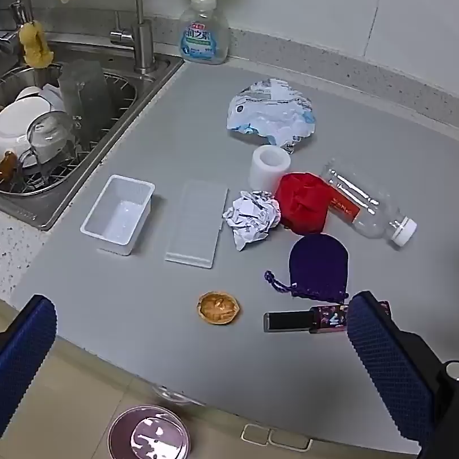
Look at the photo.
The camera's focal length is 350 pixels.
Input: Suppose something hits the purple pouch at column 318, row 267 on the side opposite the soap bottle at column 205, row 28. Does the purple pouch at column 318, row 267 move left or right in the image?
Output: left
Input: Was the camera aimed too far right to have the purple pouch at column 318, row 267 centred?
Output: no
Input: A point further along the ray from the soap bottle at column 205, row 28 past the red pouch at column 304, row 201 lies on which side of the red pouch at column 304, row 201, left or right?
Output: right
